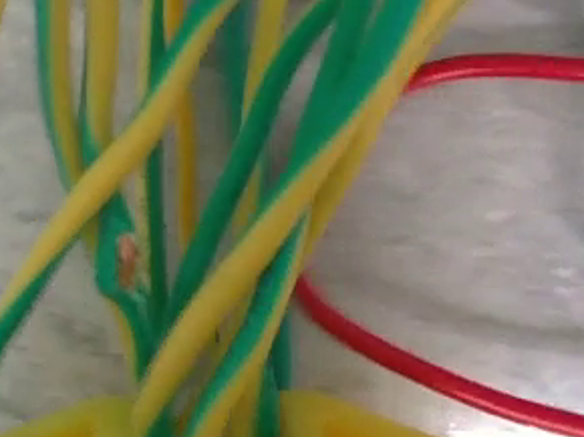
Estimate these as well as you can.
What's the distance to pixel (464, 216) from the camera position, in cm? 9.6
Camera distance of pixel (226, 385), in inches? 2.8
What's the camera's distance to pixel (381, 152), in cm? 9.4
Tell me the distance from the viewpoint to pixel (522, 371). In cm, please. 10.2
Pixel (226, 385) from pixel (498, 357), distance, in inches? 1.7
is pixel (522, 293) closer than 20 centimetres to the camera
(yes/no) Yes.
